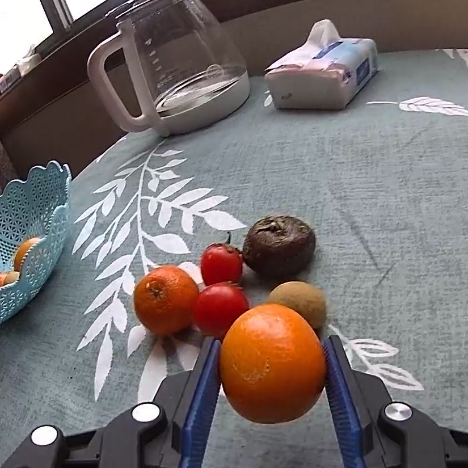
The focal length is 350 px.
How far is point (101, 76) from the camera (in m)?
0.344
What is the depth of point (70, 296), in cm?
25.4
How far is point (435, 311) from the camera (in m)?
0.156
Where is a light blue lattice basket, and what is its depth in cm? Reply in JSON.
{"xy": [30, 209], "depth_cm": 34.3}
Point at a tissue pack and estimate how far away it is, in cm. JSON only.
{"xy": [324, 73], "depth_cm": 31.9}
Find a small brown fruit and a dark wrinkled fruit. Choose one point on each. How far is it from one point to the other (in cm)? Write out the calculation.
Small brown fruit: pixel (304, 298), depth ≈ 16.1 cm
Dark wrinkled fruit: pixel (279, 244), depth ≈ 19.4 cm
Offset in the image plane ≈ 2.8 cm
Depth offset = 19.4 - 16.1 = 3.3 cm
Straight-line distance = √(offset in the image plane² + depth offset²) = √(2.8² + 3.3²) = 4.3 cm
